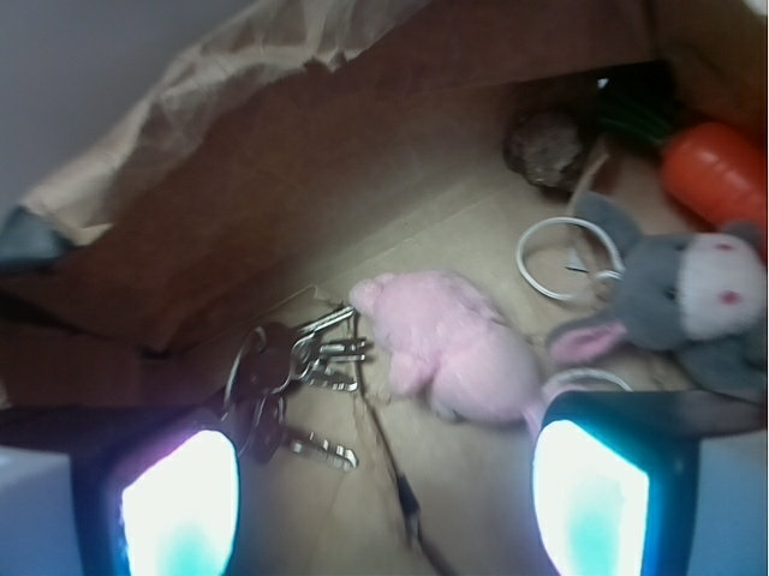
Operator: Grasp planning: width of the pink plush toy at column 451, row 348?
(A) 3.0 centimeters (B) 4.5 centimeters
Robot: (B) 4.5 centimeters
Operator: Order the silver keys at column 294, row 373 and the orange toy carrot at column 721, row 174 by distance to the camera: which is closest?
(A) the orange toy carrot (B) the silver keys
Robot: (A) the orange toy carrot
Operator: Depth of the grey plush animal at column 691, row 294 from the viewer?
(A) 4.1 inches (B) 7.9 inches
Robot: (A) 4.1 inches
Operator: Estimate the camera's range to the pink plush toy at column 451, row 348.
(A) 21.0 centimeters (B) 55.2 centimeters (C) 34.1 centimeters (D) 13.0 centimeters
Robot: (D) 13.0 centimeters
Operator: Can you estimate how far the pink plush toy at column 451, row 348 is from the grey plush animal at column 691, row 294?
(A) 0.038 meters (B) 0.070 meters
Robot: (B) 0.070 meters
